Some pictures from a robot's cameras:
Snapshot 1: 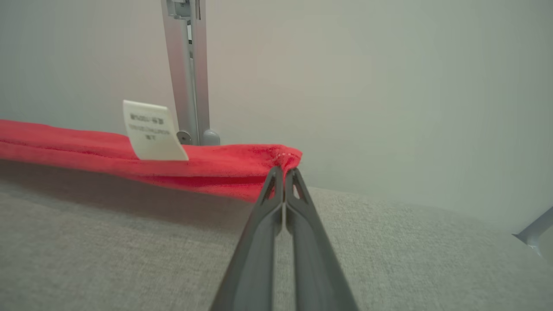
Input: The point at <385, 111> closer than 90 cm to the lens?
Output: yes
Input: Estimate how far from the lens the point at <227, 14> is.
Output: approximately 36.7 cm
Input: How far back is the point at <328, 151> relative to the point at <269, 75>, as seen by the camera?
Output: approximately 7.9 cm
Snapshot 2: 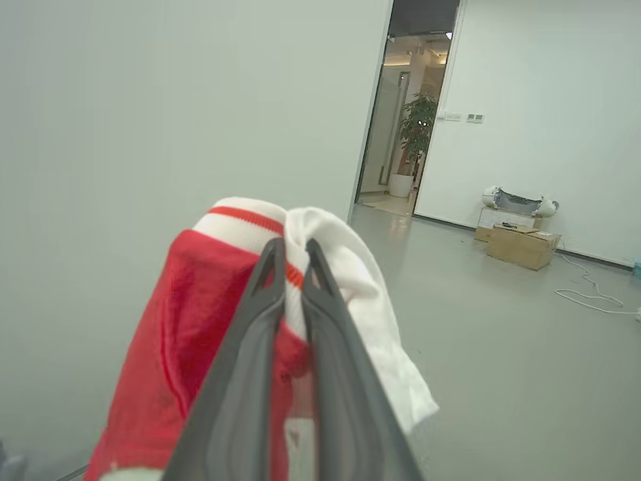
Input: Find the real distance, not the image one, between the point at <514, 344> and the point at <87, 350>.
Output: approximately 174.6 cm
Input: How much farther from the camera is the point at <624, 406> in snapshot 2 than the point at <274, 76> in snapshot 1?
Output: 90.1 cm
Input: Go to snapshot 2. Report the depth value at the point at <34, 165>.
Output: approximately 40.7 cm
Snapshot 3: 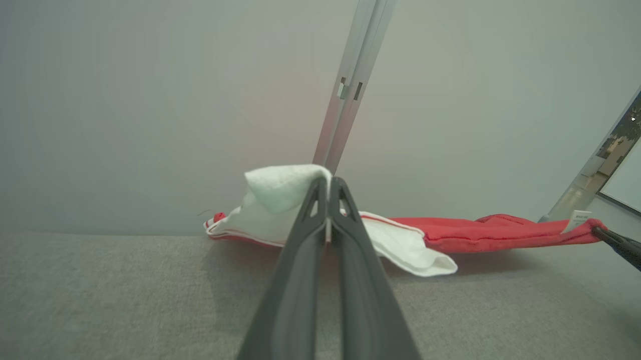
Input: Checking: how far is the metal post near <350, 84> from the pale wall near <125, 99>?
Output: approximately 36.7 cm
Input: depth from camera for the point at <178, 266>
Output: approximately 20.8 cm
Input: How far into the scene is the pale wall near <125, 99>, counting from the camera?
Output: approximately 35.7 cm
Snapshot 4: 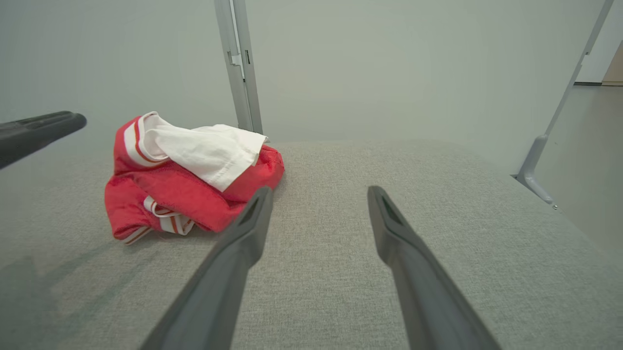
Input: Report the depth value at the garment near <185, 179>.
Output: approximately 22.9 cm
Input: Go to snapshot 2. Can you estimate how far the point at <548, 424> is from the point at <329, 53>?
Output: approximately 135.7 cm
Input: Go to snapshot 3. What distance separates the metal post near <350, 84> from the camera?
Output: approximately 45.7 cm
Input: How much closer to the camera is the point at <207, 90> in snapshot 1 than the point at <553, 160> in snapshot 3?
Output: 29.7 cm
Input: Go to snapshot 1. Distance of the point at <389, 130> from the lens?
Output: approximately 45.3 cm
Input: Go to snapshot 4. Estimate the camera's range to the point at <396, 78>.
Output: approximately 70.1 cm
